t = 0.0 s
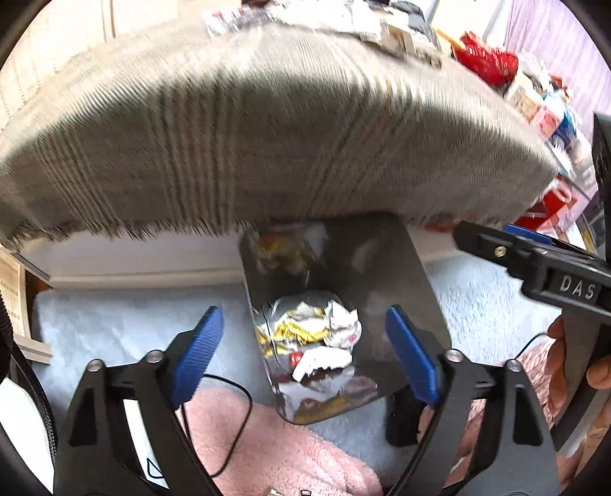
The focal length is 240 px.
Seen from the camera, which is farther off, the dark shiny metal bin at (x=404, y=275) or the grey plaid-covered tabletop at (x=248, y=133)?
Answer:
the dark shiny metal bin
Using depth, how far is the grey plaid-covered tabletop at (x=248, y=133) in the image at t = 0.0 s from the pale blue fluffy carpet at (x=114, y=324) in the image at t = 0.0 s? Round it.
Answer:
48 cm
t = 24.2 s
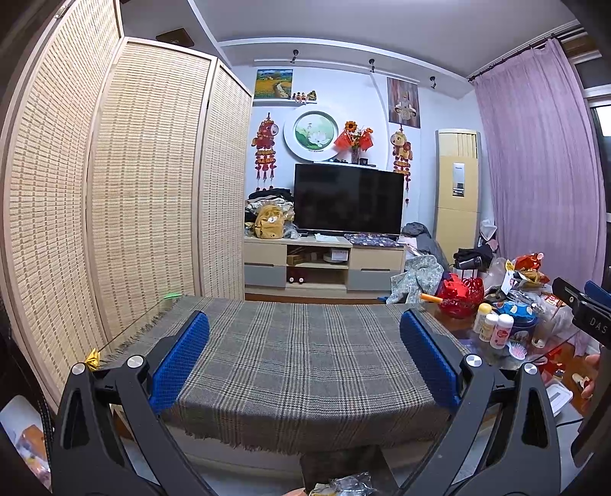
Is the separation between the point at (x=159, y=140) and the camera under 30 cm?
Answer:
no
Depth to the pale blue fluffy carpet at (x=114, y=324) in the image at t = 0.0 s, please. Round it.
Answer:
34 cm
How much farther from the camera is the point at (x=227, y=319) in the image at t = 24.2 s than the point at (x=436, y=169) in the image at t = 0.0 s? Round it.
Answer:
52 cm
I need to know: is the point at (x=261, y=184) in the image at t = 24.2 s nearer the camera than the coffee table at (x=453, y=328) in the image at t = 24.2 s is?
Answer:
no
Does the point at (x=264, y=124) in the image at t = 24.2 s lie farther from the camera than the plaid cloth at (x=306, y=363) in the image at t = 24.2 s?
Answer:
yes
